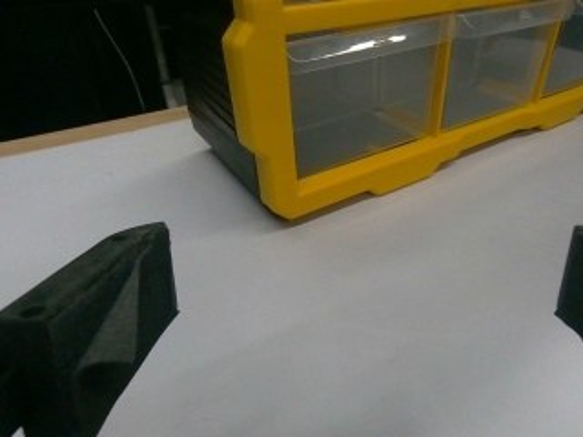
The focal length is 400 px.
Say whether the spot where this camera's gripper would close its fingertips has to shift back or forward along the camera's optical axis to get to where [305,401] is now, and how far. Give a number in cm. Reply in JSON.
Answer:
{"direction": "forward", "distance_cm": 4.1}

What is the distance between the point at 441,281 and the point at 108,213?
8.59 inches

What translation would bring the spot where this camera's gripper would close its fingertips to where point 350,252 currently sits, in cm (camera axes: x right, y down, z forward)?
(1.4, 1.2, 11.4)

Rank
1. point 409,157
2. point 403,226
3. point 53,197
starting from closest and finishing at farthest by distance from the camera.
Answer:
1. point 403,226
2. point 409,157
3. point 53,197

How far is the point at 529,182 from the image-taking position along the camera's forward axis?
273 millimetres

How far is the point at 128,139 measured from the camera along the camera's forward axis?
38.4cm

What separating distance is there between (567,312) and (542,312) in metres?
0.112

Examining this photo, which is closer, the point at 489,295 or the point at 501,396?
the point at 501,396

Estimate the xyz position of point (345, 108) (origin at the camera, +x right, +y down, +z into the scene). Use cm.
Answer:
(3.3, -6.7, 23.7)

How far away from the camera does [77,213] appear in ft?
0.920

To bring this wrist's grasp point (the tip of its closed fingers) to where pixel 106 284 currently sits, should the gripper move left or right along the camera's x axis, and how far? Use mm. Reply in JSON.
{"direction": "left", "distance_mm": 52}

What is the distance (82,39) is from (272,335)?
1.279m

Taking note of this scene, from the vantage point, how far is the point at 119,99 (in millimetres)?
1308

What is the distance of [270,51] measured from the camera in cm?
18.5

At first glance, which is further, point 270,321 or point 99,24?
point 99,24

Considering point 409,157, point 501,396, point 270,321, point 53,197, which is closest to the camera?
point 501,396

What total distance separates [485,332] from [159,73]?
4.542 feet

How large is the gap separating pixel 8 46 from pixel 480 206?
50.63 inches

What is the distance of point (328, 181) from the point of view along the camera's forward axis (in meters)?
0.246

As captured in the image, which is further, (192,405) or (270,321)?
(270,321)

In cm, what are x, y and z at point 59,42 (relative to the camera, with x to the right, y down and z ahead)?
(-63.8, -48.6, 115.0)

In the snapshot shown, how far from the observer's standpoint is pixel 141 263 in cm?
8.2

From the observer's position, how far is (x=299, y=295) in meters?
0.200

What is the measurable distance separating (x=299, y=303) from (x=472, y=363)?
0.083 meters

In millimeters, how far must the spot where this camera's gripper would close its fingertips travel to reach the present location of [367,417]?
75

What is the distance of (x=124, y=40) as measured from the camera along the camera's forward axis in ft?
4.081

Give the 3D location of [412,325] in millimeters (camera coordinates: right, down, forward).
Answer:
(56, 49, 179)
